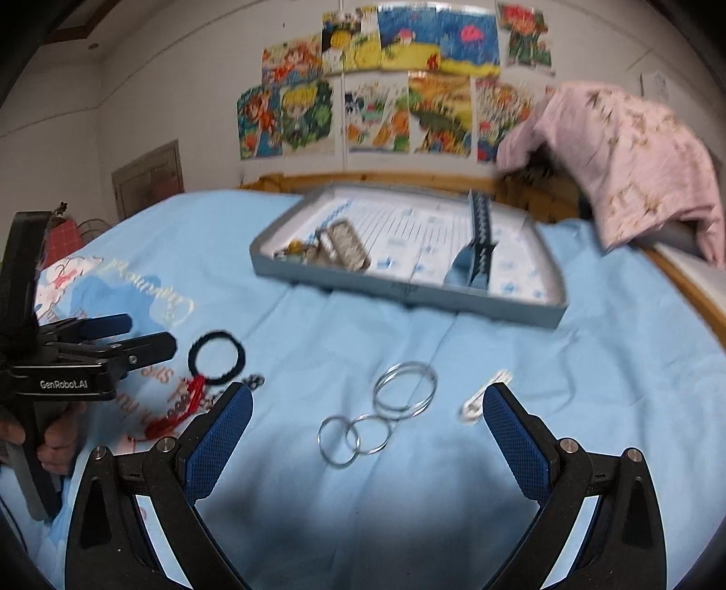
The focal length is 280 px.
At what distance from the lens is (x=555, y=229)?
38.8 centimetres

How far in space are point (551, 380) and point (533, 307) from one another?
0.262ft

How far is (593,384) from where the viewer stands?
0.470 ft

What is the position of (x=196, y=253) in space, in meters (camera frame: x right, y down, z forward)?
(-0.232, -0.073, 0.330)

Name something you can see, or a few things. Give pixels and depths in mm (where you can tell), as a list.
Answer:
- wall (204, 98): 988 mm
- blue band (481, 227)
- black hair tie (217, 355)
- white clip (476, 400)
- grey tray (399, 288): 257 mm

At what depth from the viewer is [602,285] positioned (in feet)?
0.803

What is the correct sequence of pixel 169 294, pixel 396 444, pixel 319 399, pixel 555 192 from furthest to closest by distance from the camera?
pixel 555 192 → pixel 169 294 → pixel 319 399 → pixel 396 444

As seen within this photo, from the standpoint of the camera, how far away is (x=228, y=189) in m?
1.259

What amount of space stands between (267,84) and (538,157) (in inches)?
46.13

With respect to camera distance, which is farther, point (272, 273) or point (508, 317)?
point (272, 273)

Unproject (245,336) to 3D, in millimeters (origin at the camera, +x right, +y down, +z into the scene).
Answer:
(-110, 28, 240)

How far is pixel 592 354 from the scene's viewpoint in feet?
0.560

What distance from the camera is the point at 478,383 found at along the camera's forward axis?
0.181 metres

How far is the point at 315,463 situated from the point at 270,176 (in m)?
1.247

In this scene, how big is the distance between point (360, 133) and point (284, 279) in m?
0.998

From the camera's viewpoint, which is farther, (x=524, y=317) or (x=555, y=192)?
(x=555, y=192)

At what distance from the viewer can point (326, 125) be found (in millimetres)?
1018

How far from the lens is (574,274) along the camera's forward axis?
27.6 centimetres
